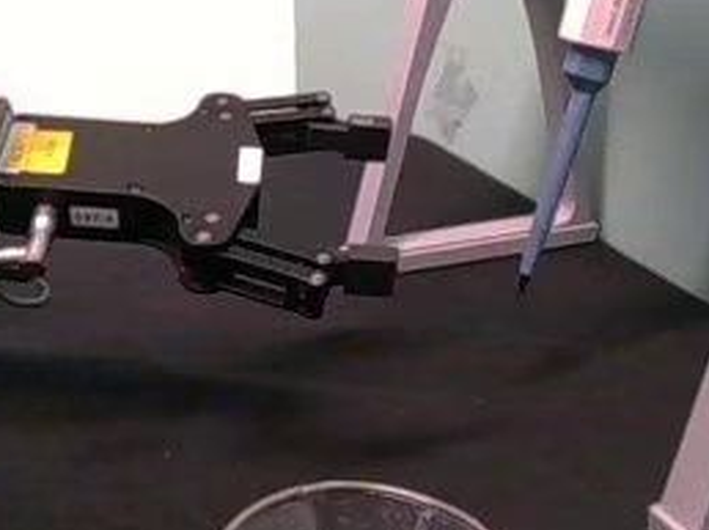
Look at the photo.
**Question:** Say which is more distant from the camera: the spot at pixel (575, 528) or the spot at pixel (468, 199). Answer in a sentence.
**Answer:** From the camera's viewpoint, the farther of the spot at pixel (575, 528) and the spot at pixel (468, 199) is the spot at pixel (468, 199).

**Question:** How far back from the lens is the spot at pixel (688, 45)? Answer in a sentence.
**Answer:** In camera coordinates, the spot at pixel (688, 45) has a depth of 592 mm.

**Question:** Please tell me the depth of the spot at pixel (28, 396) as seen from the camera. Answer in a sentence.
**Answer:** The z-distance from the camera to the spot at pixel (28, 396) is 497 mm.

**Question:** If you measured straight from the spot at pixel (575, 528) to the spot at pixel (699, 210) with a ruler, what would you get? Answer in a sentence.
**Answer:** The spot at pixel (699, 210) lies at a distance from the spot at pixel (575, 528) of about 257 mm.

